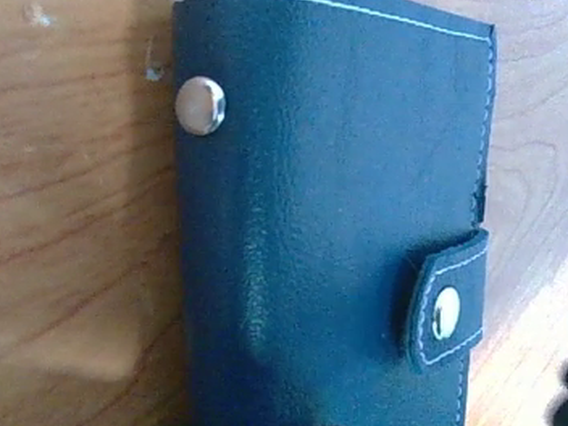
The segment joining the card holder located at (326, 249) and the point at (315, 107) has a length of 1.9 centimeters.
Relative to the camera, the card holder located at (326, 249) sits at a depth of 8.7 centimeters.
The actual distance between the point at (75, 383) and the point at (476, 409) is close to 15.5 centimeters.
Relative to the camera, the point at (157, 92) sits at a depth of 8.4 centimeters.
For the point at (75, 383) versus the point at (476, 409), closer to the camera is the point at (75, 383).
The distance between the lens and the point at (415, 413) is 11.7 centimeters.
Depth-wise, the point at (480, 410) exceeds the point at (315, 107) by 12.2 centimeters.
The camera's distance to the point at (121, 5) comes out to 7.8 centimeters.
